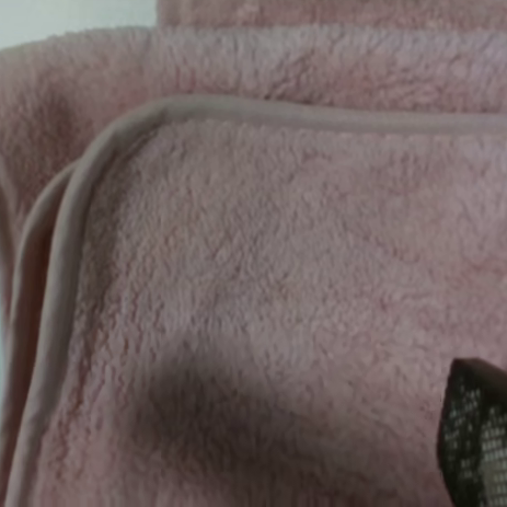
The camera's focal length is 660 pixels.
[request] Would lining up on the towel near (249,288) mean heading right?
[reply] Yes
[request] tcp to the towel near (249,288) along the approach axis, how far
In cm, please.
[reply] About 5.3 centimetres along the axis.
